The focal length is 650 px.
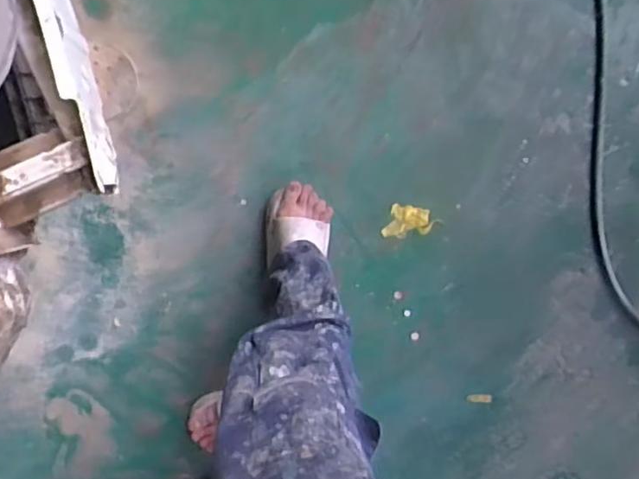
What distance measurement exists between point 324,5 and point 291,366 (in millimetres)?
719

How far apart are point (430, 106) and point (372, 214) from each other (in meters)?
0.235

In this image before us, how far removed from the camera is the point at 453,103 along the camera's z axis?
1.239 m

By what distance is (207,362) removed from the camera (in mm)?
1225

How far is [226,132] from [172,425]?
0.557 metres

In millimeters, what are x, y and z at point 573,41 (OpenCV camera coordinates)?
(484, -378, 1232)

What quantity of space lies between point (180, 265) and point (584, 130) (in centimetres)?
81.2

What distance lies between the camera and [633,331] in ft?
4.079

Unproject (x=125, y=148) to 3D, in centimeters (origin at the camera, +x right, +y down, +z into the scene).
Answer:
(-35.2, -16.6, 118.4)

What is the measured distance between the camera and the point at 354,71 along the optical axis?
121.2cm

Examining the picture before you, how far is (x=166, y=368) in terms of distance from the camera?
1.219 m

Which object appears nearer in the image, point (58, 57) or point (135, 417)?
point (58, 57)

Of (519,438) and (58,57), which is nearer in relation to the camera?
(58,57)

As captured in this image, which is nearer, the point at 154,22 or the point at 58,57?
the point at 58,57

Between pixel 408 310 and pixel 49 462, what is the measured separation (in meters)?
0.729

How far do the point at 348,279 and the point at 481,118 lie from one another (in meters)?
0.397

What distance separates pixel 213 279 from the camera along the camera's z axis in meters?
1.221

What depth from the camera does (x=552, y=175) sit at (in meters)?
1.238

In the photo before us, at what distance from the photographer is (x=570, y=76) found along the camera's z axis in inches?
48.77

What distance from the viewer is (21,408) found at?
1.200 metres

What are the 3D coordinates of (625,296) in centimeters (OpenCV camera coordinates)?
(58.0, 10.7, 122.2)
